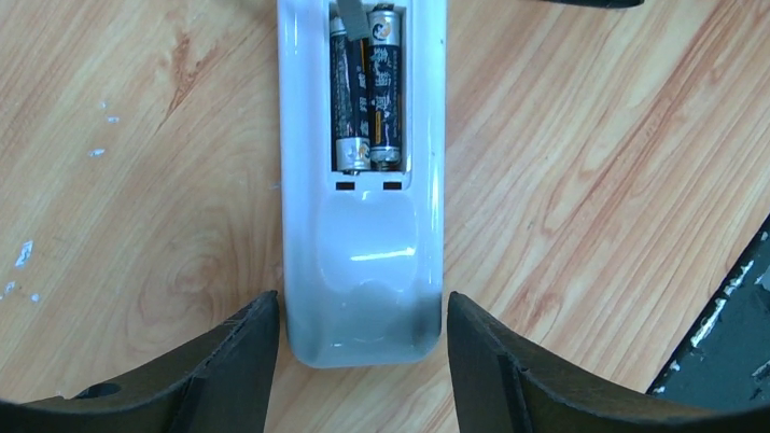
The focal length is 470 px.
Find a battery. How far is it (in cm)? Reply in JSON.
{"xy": [346, 50], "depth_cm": 13.0}
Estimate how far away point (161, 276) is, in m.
0.147
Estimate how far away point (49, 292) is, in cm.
14.2
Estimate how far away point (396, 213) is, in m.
0.137
